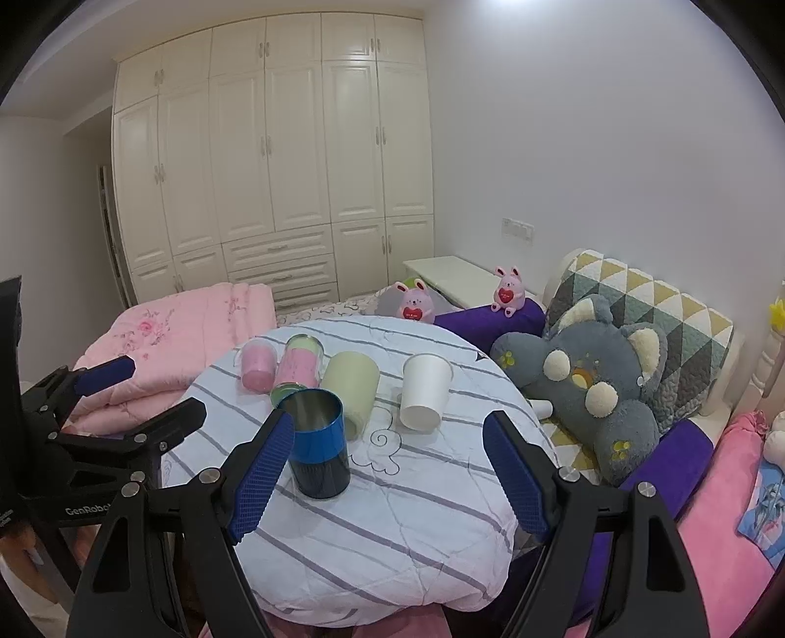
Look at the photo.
If an outpainting tool extended the scene outward past the grey plush toy, away from the blue-banded black ribbed cup located at [317, 459], which border would grow, right or left?
Answer:
Right.
To pass between the grey plush toy and the blue-banded black ribbed cup located at [317, 459] without going around either, which side of the blue-banded black ribbed cup located at [317, 459] should the fingers skim past, right or left?
Answer:
Right.
Suppose a depth sensor's output is colored so far things are bright and near things are dark. Which of the white paper cup located at [426, 373] or the blue-banded black ribbed cup located at [317, 459] shows up darker?
Answer:
The blue-banded black ribbed cup.
